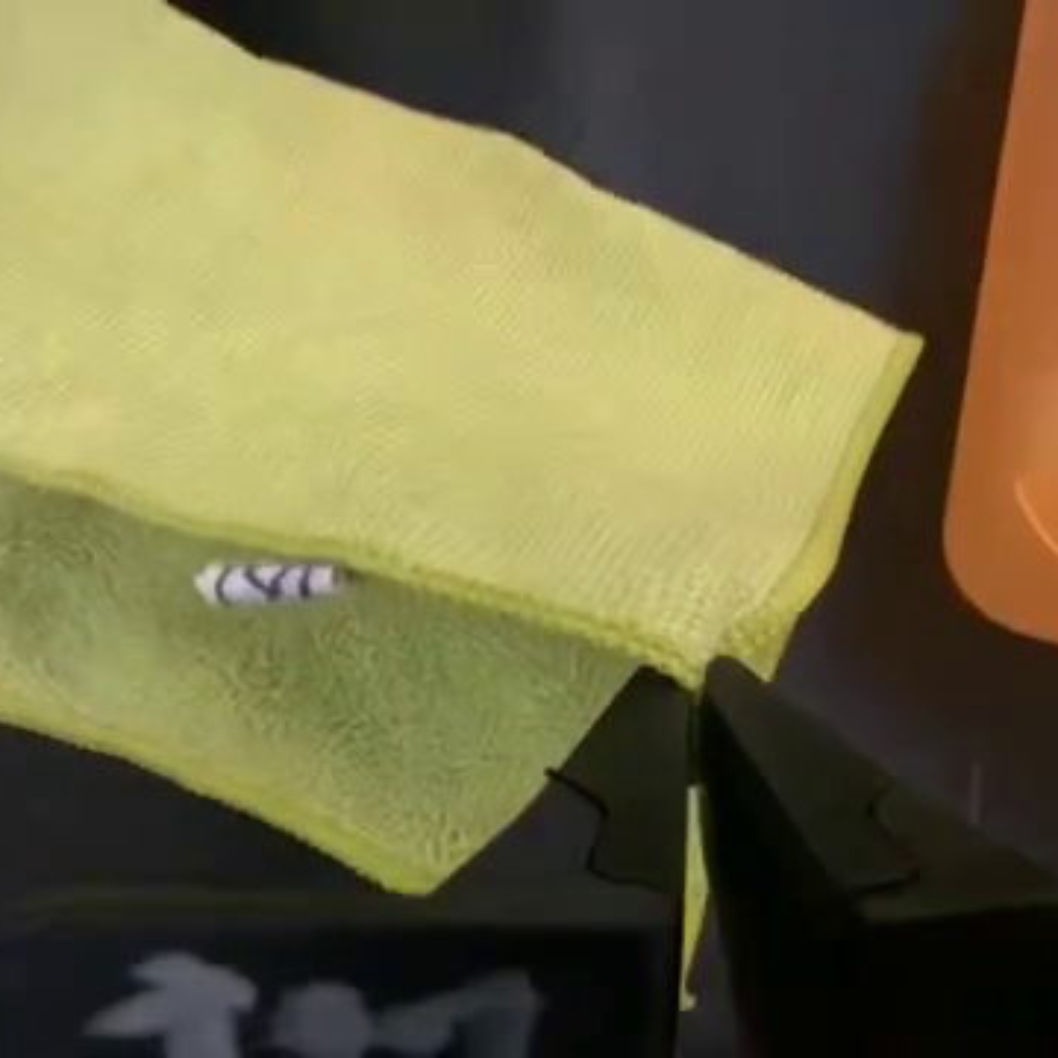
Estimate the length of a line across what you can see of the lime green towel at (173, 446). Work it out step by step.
Real span ≈ 14.3 cm
Edge pixels: (56, 732), (324, 82)
Span in the image = sqrt((324 - 56)^2 + (732 - 82)^2) = 703 px
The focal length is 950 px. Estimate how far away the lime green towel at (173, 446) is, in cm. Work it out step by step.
Distance = focal length * real span / span in the image = 950 * 14.3 / 703 = 19.3 cm
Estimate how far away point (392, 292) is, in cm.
18.7
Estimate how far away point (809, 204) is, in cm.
23.0
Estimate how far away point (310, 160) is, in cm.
19.7
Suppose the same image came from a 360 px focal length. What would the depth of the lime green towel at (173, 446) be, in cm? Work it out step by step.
Distance = focal length * real span / span in the image = 360 * 14.3 / 703 = 7.3 cm
